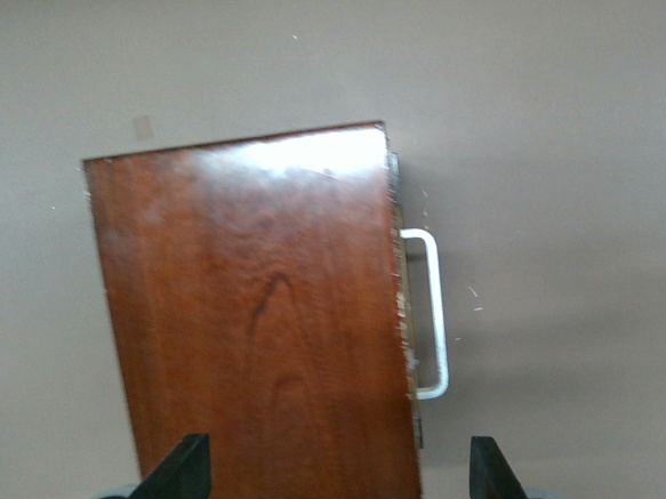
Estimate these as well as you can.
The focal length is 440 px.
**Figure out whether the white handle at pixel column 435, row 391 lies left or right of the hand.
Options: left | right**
right

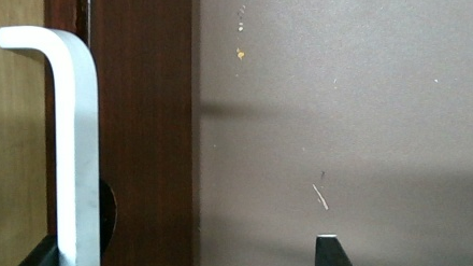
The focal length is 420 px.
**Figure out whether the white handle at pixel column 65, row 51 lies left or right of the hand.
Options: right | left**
left

